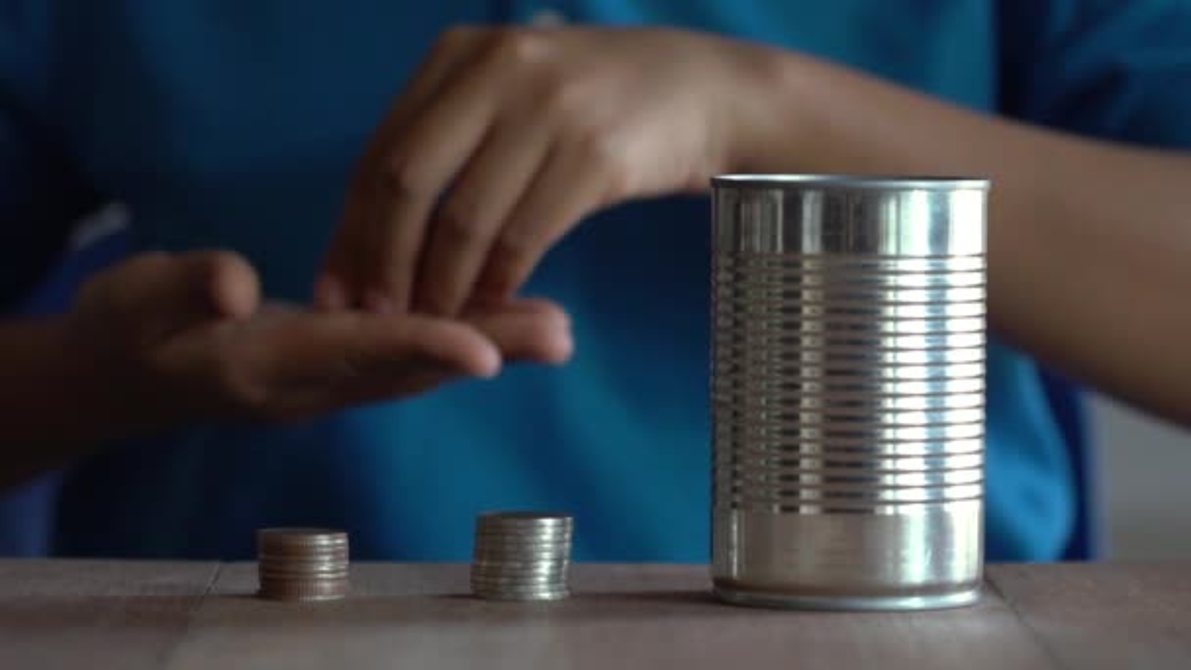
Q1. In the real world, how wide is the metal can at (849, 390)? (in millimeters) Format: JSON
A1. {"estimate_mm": 70}

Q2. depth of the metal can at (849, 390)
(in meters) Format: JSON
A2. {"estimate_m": 0.79}

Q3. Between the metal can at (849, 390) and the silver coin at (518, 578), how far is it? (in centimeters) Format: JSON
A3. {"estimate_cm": 11}

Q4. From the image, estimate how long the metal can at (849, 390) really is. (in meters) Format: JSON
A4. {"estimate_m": 0.11}

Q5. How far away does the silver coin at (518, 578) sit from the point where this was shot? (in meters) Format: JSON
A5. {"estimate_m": 0.83}

